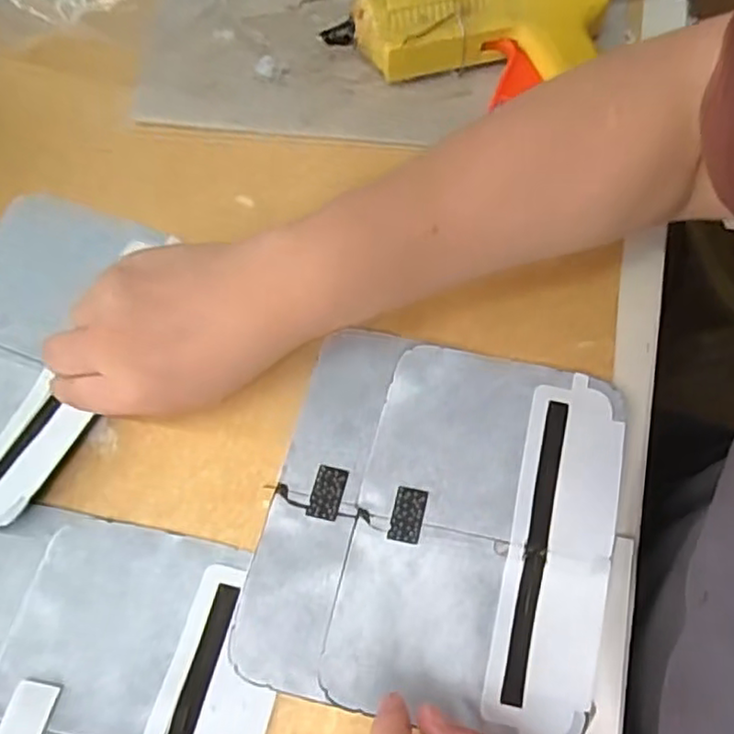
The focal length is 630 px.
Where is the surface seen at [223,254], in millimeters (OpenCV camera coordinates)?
(-64, -48, 314)

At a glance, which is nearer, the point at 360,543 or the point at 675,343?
the point at 360,543

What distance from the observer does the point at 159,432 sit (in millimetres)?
353

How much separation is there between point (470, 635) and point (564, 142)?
23.2 centimetres

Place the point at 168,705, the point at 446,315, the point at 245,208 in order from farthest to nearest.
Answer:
the point at 245,208, the point at 446,315, the point at 168,705

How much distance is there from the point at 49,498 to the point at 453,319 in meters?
0.238

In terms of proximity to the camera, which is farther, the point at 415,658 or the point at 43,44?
the point at 43,44

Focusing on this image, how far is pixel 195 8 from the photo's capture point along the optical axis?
47.5 centimetres

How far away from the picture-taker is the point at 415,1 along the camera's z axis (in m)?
0.425

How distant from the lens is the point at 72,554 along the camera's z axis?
12.62 inches

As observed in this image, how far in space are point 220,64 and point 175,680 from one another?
383 mm

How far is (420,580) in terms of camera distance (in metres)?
0.301

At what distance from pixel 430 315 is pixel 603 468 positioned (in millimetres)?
130

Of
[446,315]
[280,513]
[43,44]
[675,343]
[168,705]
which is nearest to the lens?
[168,705]

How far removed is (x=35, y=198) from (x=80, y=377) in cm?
16.2

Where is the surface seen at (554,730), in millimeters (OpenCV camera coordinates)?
(87, 169, 263)

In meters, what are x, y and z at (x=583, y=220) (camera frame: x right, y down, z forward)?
(0.107, -0.068, 0.315)

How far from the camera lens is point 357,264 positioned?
29.9 cm

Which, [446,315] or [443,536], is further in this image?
[446,315]

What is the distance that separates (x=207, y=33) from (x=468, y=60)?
17.4 cm

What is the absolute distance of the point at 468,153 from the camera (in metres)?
0.298

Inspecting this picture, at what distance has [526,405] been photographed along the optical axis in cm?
34.3

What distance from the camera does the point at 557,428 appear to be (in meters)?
0.335
